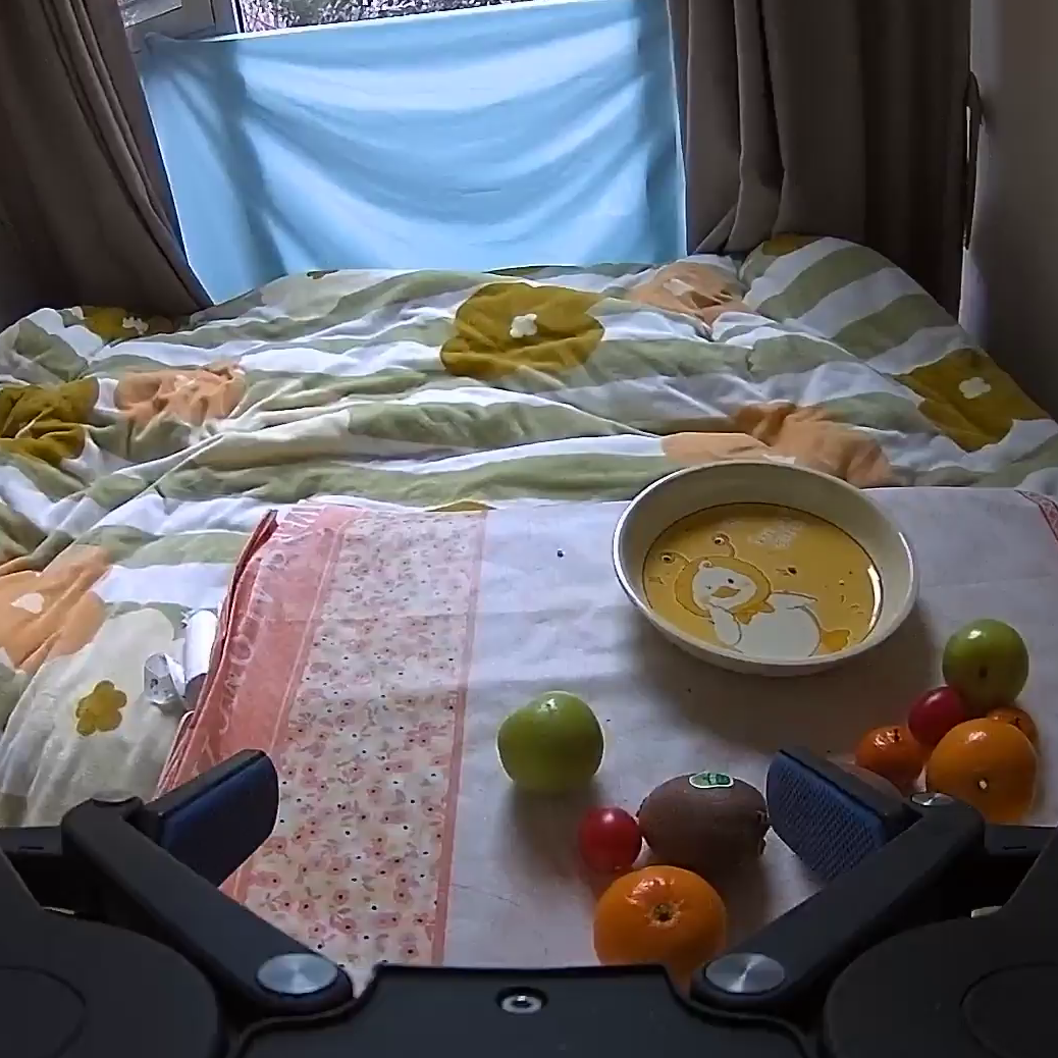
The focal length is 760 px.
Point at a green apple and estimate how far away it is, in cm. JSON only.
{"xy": [552, 738], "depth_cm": 37.6}
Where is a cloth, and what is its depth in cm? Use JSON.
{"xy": [818, 2], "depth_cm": 98.3}
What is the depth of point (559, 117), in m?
1.411
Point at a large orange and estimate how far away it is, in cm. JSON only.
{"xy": [660, 912], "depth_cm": 29.4}
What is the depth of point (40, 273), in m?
1.396
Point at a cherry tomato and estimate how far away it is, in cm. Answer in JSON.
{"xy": [610, 835], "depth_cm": 34.8}
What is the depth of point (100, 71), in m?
1.122
